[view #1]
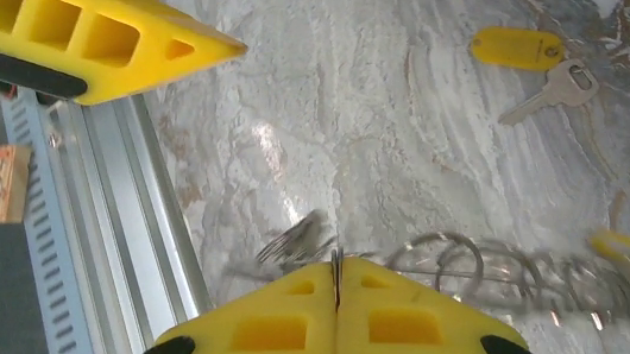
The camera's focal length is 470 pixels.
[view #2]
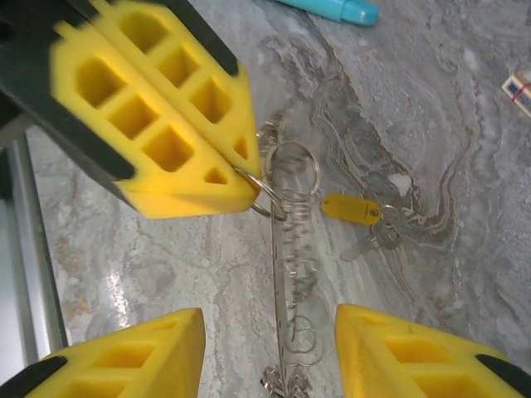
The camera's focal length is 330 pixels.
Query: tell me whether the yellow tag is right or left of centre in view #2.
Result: Right
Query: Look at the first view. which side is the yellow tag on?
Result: Right
